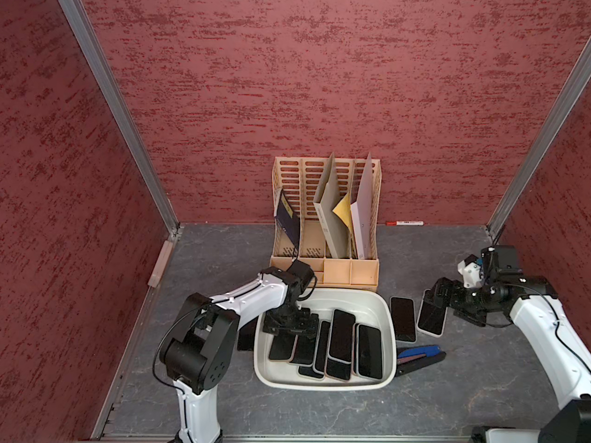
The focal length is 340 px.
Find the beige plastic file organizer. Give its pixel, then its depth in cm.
(327, 269), 104.3 cm
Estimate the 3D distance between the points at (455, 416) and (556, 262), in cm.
51.9
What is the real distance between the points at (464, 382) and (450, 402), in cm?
7.2
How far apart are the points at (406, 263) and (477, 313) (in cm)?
44.4
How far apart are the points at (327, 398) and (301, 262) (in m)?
0.35
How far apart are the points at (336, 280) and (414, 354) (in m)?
0.31
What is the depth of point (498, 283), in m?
0.59
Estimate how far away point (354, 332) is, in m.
0.93
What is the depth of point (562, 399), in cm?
45.6
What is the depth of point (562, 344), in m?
0.47
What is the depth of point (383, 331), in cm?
94.6
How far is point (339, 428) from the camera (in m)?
0.81
